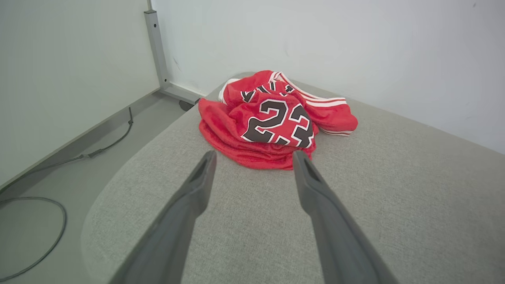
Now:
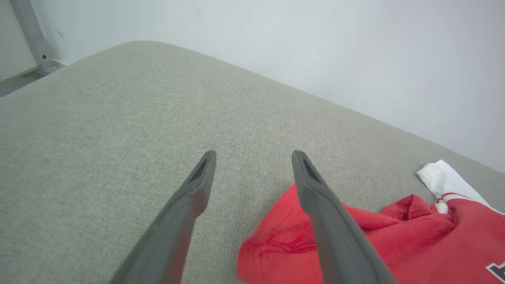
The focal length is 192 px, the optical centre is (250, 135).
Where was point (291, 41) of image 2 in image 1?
[367, 62]
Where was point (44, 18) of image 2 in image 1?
[166, 51]
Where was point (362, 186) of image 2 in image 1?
[436, 189]
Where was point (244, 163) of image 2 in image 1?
[345, 165]
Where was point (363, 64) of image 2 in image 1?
[440, 81]
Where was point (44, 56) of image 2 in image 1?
[165, 80]
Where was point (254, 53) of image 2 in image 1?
[331, 74]
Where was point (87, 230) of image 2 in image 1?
[267, 194]
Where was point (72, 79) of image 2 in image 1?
hidden
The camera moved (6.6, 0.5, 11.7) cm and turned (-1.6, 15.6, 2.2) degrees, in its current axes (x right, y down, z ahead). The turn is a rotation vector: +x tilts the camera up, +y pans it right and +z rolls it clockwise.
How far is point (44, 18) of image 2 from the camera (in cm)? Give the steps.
Match in image 1: (166, 51)
Lens distortion: too large to triangulate
Estimated depth ≈ 54.3 cm
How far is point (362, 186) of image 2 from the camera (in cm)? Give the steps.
Match in image 1: (436, 189)
Lens distortion: too large to triangulate
Estimated depth ≈ 20.7 cm
